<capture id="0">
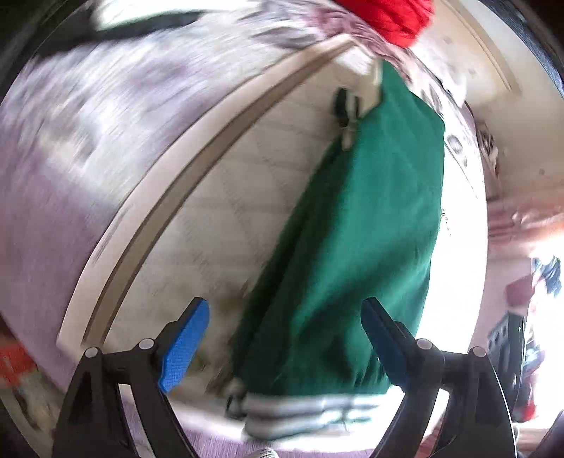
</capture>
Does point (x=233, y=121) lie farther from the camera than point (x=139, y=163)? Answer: Yes
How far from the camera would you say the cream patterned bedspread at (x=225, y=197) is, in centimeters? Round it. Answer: The camera sees the cream patterned bedspread at (x=225, y=197) at a depth of 21 cm.
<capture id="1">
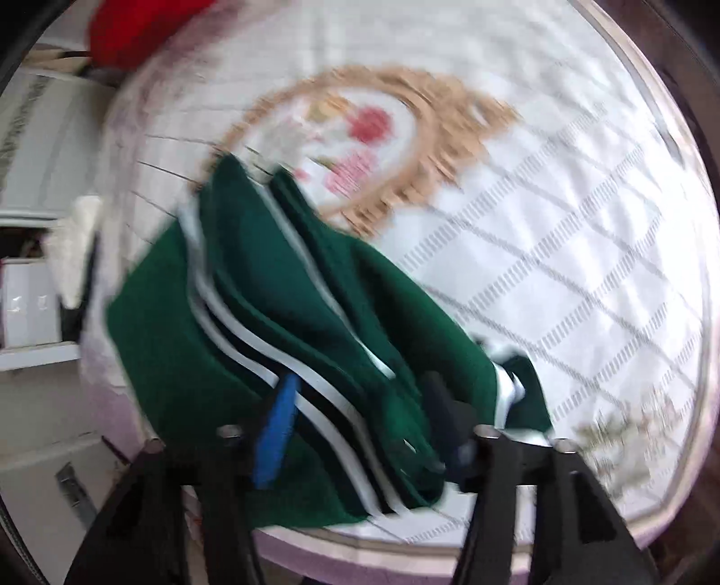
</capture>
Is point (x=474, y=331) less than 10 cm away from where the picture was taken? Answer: No
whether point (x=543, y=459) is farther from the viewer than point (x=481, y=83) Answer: No
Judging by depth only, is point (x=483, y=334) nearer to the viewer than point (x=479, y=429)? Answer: No
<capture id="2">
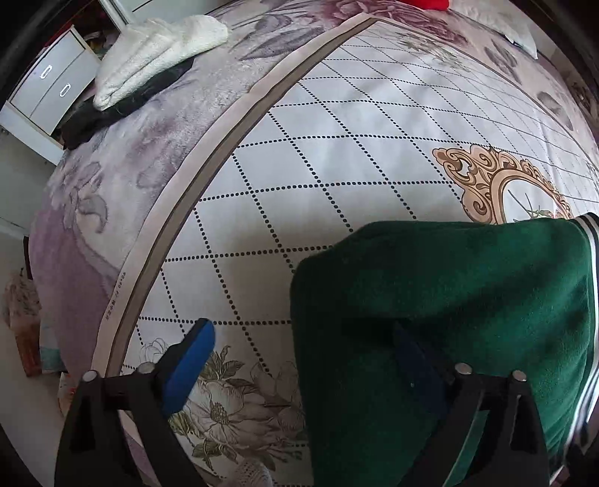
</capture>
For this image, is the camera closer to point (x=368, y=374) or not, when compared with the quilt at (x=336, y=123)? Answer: Yes
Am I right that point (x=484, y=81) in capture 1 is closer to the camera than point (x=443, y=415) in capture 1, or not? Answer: No
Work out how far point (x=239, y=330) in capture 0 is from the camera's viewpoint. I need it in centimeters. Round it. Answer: The z-distance from the camera to point (x=239, y=330) in capture 0 is 20 cm.
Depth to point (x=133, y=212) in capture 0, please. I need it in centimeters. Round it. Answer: The z-distance from the camera to point (x=133, y=212) in capture 0 is 18 cm.
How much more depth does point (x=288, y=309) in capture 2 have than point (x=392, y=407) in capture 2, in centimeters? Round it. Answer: Relative to the camera, point (x=288, y=309) in capture 2 is deeper than point (x=392, y=407) in capture 2 by 7 cm.
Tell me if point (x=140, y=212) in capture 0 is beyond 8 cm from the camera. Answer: Yes
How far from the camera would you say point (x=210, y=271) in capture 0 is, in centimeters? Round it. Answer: Looking through the camera, point (x=210, y=271) in capture 0 is about 20 cm away.
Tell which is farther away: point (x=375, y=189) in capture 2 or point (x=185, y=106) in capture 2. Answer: As for point (x=375, y=189) in capture 2 and point (x=185, y=106) in capture 2, the farther away is point (x=185, y=106) in capture 2.
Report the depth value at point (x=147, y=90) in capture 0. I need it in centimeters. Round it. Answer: Measured from the camera, point (x=147, y=90) in capture 0 is 19 cm away.
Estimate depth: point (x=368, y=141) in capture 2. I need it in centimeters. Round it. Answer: Point (x=368, y=141) in capture 2 appears at a camera distance of 19 cm.
